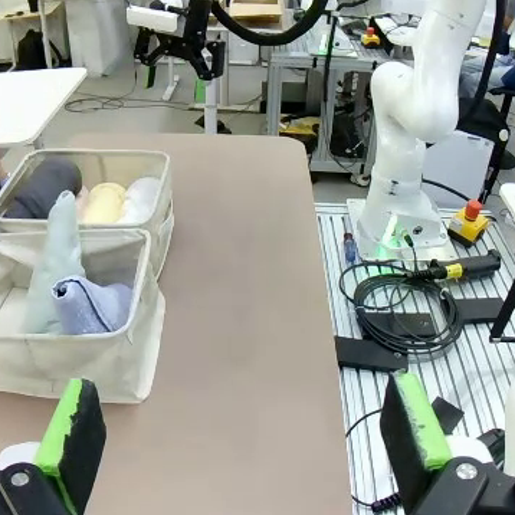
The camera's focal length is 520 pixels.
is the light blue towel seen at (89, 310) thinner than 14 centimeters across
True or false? True
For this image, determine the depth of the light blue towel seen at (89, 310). Close to 58.8 centimeters.
